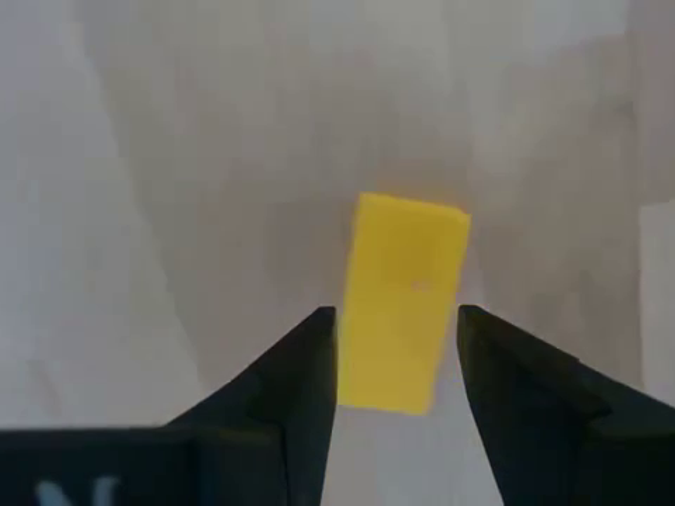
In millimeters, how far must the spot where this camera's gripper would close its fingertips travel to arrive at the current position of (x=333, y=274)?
31

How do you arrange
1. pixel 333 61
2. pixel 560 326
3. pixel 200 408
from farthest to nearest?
pixel 560 326 → pixel 333 61 → pixel 200 408

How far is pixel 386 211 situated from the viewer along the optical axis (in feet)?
0.367

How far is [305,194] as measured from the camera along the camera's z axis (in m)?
0.127

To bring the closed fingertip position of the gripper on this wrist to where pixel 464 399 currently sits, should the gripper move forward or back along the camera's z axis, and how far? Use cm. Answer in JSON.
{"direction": "forward", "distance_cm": 3.6}

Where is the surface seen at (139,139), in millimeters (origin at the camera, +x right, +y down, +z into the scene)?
(-52, -30, 123)

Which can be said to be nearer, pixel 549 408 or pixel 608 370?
pixel 549 408

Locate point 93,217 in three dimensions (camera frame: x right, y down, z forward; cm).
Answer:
(-6.8, -1.0, 12.9)

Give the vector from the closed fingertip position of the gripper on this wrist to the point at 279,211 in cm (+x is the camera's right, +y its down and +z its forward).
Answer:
(-3.0, -3.0, 1.9)

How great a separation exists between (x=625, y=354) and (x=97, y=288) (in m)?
0.161

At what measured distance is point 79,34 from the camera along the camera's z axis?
0.380ft

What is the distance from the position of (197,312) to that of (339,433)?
0.196ft

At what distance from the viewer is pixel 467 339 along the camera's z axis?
95 mm

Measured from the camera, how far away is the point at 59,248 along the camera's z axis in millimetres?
132

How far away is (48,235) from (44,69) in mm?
44

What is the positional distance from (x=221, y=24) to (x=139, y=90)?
0.027 metres

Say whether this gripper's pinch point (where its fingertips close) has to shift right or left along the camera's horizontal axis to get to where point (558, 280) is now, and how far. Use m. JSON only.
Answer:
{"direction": "right", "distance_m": 0.051}

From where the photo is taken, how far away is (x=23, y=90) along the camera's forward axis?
0.394 ft

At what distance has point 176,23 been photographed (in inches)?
4.52

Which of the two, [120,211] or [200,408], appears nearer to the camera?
[200,408]

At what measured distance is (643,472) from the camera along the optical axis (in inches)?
1.84

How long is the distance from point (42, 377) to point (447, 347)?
0.126 m

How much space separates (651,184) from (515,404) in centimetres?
8.8

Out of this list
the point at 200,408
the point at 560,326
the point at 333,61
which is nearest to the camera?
the point at 200,408

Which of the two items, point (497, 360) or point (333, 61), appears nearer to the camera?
point (497, 360)

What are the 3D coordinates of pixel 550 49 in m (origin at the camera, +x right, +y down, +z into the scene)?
(0.055, -0.052, 0.115)

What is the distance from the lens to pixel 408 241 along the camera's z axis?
4.45 inches
